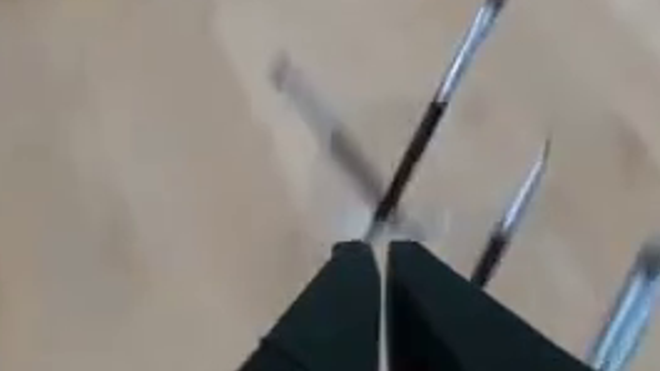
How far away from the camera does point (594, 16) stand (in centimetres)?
48.6

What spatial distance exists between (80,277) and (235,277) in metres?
0.07

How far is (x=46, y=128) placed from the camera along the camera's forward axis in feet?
1.28

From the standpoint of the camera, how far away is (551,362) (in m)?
0.07

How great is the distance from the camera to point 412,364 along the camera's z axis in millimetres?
87

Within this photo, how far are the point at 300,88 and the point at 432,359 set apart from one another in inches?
13.91

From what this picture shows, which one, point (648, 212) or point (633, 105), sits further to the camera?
point (633, 105)

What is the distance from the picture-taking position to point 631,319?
0.37m

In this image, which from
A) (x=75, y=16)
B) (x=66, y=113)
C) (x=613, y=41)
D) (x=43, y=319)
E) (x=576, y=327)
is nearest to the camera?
(x=43, y=319)

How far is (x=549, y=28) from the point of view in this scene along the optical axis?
0.48 meters

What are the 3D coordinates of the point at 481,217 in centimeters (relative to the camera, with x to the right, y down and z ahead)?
(7.2, 1.5, 39.3)

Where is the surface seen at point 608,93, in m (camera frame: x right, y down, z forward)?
(0.154, -0.051, 0.451)

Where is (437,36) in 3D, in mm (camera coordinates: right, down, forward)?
(61, -86, 460)

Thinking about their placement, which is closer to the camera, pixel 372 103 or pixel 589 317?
pixel 589 317

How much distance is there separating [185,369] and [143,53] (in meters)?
0.18

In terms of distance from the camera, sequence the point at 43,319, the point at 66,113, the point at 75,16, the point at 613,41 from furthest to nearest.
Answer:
the point at 613,41 → the point at 75,16 → the point at 66,113 → the point at 43,319

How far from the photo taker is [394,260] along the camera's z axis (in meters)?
0.10

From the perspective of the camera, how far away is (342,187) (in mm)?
393

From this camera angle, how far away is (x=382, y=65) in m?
0.44

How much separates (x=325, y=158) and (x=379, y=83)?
6.0 centimetres

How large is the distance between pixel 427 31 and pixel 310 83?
81mm

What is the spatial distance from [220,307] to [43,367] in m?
0.07

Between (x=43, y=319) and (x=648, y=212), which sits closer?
(x=43, y=319)
